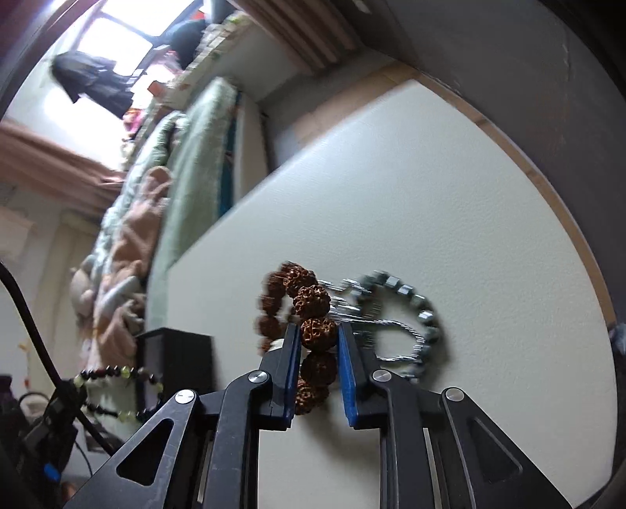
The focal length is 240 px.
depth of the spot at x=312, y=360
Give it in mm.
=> 111 millimetres.
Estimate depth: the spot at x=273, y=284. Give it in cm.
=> 14.0 centimetres.
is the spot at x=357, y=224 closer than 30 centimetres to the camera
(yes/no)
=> Yes.
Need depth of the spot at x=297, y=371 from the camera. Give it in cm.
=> 8.6 centimetres.
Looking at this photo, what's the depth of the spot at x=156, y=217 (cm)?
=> 45.7 centimetres.
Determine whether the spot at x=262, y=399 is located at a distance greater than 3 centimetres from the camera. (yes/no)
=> Yes.
